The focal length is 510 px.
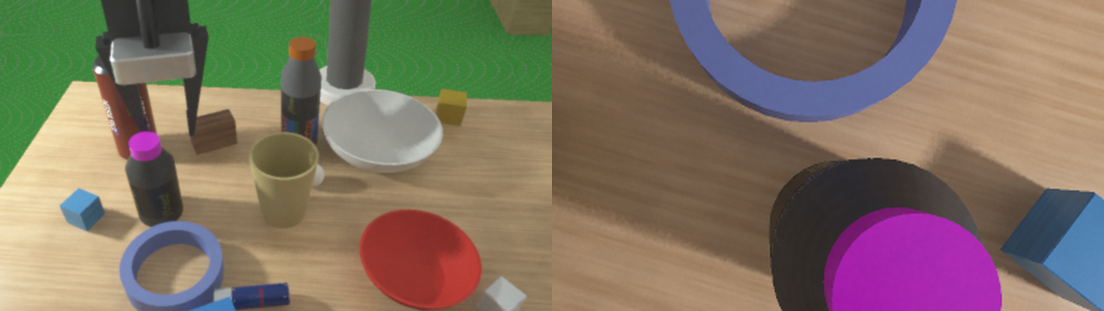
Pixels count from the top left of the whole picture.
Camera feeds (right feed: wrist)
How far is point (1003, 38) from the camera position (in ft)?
0.675

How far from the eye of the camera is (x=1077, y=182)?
20.8 centimetres

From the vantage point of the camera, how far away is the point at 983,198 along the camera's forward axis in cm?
20.3

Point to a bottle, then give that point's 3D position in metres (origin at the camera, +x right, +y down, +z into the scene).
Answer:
[883,269], at (0.009, 0.020, 0.092)

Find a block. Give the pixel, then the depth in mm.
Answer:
[1083, 249], 176 mm

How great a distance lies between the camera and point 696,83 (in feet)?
0.626

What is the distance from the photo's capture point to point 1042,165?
0.206 m

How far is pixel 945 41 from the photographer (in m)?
0.203

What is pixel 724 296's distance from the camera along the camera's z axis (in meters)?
0.190

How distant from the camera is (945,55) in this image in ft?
0.665
